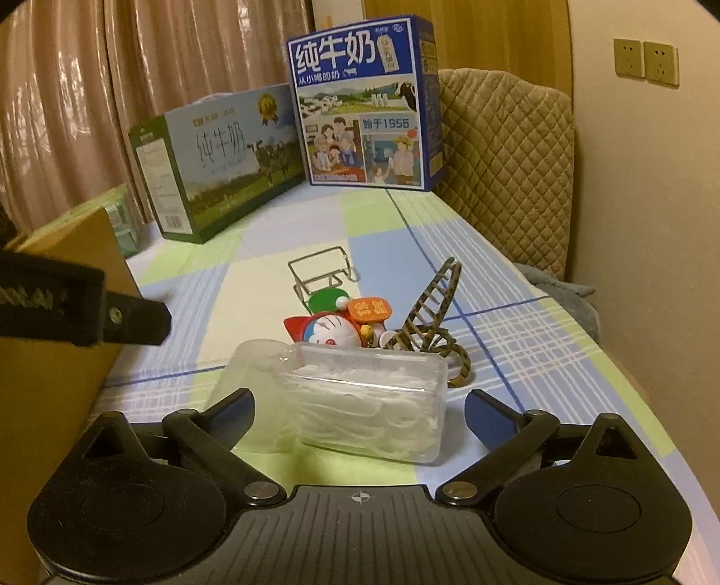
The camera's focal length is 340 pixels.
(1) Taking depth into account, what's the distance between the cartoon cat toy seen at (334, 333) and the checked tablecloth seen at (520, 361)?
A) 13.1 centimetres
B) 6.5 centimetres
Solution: A
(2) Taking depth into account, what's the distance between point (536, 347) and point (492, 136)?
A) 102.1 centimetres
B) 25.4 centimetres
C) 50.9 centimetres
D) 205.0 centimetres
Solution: C
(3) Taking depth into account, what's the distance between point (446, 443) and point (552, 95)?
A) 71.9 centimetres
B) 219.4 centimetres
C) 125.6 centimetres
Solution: A
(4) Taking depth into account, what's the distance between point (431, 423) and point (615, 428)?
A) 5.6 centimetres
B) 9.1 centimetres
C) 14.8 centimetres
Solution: B
